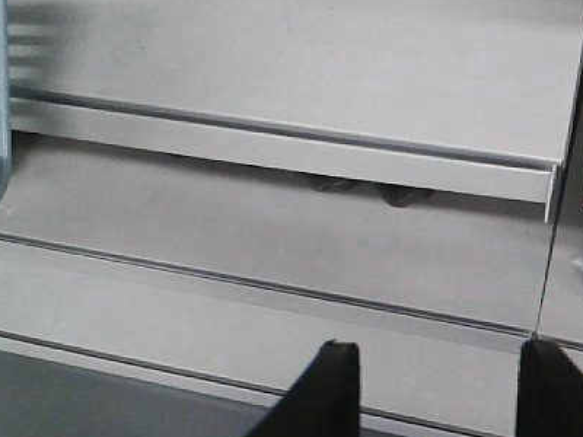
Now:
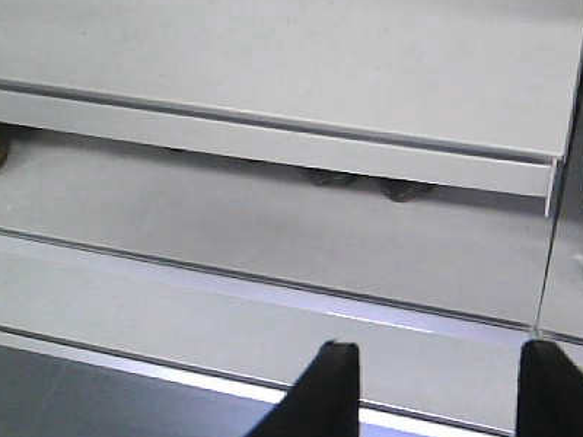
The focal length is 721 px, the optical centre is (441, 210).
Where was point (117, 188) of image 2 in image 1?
[117, 193]
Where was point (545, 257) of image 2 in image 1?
[545, 262]
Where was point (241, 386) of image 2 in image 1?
[238, 391]
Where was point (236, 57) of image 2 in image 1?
[237, 63]
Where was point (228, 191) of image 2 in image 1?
[228, 196]
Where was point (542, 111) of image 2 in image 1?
[542, 117]
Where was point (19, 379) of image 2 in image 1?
[18, 384]
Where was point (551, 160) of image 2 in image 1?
[551, 167]
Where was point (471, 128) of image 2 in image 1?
[471, 134]
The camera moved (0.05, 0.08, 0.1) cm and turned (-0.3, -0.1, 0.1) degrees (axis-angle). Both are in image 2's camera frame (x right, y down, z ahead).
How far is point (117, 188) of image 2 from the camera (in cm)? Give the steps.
Match in image 1: (117, 193)
Lens distortion: small
With the camera's turn undone = (117, 193) rotated by (0.3, 0.1, -0.1) degrees = (118, 190)
Parallax in y = 190 - 188 = 2 px, too small to triangulate
Estimated depth ≈ 81.0 cm
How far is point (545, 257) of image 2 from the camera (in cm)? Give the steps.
Match in image 1: (545, 262)
Lens distortion: small
With the camera's turn undone = (545, 262) rotated by (0.3, 0.1, -0.1) degrees = (546, 258)
Parallax in x = 546 - 545 = 1 px, too small to triangulate
Estimated depth ≈ 71.8 cm
